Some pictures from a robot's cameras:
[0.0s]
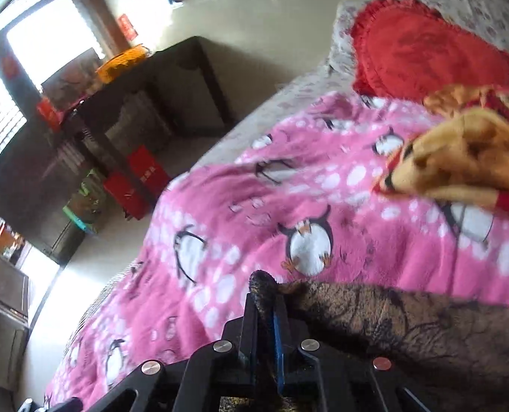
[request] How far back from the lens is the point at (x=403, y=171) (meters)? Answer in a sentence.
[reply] The depth is 0.12 metres.
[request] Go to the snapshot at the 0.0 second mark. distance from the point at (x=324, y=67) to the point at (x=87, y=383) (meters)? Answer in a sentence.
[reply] They're about 0.90 metres apart.
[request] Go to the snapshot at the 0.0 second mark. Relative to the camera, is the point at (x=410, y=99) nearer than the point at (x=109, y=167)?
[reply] Yes
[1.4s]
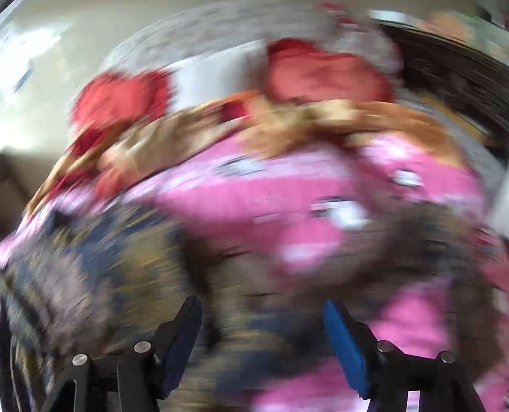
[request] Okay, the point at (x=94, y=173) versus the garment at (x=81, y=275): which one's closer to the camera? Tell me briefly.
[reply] the garment at (x=81, y=275)
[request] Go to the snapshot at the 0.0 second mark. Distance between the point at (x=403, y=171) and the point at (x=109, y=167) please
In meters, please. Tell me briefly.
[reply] Close to 1.99 metres.
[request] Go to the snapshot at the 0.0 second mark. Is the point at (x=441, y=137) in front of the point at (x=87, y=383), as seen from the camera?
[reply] Yes
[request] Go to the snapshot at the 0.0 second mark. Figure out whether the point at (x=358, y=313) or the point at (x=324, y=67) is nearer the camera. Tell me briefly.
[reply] The point at (x=358, y=313), I think.
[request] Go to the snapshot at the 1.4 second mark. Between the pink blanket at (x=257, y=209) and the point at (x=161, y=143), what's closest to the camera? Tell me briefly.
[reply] Looks like the pink blanket at (x=257, y=209).
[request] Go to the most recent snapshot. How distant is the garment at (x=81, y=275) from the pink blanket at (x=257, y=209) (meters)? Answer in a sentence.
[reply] That's roughly 0.19 metres.
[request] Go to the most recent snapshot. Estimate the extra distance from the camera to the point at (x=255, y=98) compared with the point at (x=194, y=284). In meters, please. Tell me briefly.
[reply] Roughly 0.17 metres farther from the camera.
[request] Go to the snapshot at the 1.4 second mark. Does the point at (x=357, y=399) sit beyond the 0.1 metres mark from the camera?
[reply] Yes
